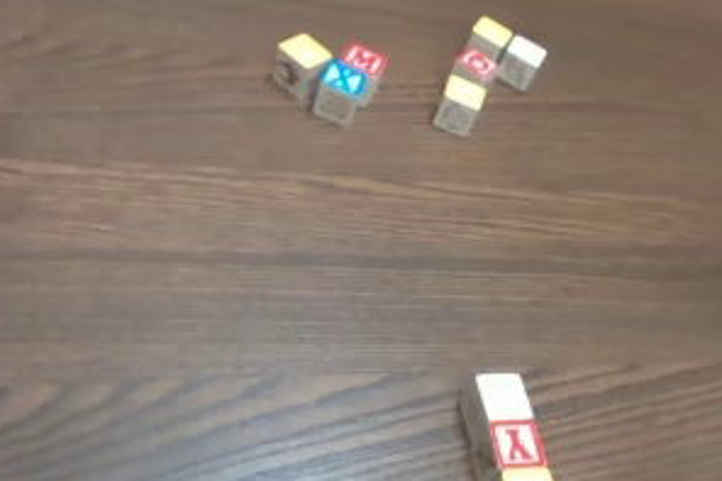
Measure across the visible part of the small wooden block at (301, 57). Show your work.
Real size ≈ 4.4 cm
Edges: (288, 90), (311, 36)
Size in the image = √((311 − 288)² + (90 − 36)²) = 59 px
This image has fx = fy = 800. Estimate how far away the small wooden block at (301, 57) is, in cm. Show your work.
Distance = focal length × real size ÷ size in the image = 800 × 4.4 ÷ 59 = 59.7 cm
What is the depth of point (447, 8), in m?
0.74
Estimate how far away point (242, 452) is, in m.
0.42
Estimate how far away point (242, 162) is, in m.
0.54
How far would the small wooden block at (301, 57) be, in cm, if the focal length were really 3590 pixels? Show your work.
Distance = focal length × real size ÷ size in the image = 3590 × 4.4 ÷ 59 = 267.7 cm
